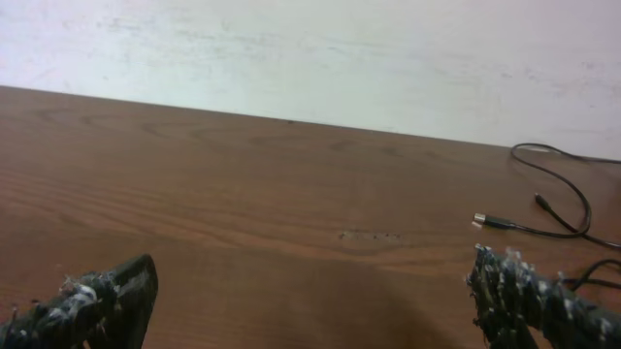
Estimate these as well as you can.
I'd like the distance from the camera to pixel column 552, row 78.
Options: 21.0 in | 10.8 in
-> 21.0 in
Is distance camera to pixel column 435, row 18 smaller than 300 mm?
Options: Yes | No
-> No
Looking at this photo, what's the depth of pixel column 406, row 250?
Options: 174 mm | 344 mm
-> 344 mm
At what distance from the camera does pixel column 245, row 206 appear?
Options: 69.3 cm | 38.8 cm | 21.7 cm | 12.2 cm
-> 38.8 cm
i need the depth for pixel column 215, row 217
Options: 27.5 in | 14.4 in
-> 14.4 in
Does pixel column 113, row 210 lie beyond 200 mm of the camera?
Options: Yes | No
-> Yes
